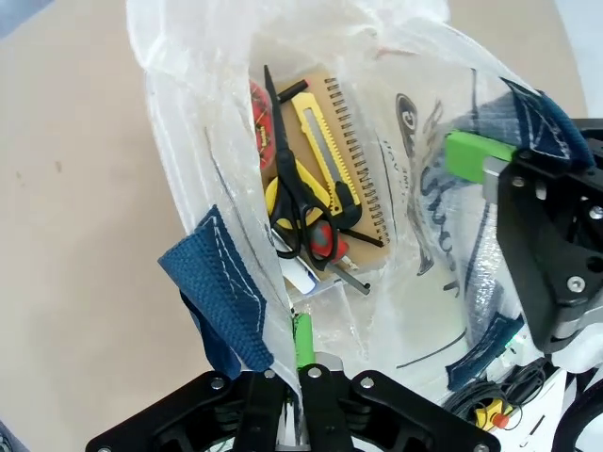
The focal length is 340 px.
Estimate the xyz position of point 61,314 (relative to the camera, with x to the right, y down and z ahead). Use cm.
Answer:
(-28.9, 10.0, 33.3)

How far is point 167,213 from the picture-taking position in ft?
1.120

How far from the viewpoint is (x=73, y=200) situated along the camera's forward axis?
31.3 centimetres

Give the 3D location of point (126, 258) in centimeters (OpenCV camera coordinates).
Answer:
(-19.1, 3.0, 34.1)

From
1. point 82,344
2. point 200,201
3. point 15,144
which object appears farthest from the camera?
point 82,344

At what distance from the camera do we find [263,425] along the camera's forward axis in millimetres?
80

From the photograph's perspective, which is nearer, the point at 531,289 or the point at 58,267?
the point at 531,289

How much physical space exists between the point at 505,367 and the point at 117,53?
3.091 ft

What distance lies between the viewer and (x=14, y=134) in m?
0.278

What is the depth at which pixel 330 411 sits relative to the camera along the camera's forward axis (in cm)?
8.8

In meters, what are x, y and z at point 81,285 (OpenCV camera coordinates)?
(-0.253, 0.063, 0.333)

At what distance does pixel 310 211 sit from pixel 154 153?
0.564ft

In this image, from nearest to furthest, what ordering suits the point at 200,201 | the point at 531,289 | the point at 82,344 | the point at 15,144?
the point at 531,289 < the point at 200,201 < the point at 15,144 < the point at 82,344

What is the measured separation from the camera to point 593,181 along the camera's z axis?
80 millimetres

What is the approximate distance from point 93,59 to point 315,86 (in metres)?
0.241

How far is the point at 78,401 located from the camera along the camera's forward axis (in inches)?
14.08

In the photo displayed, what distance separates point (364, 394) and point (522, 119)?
0.346 ft

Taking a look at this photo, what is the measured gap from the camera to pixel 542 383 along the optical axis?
71.7cm

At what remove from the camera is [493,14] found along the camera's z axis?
370 millimetres

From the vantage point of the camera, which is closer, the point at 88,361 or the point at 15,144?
the point at 15,144

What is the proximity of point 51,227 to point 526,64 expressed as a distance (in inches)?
26.80

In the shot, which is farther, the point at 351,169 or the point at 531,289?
the point at 351,169

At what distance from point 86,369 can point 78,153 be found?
0.269 m
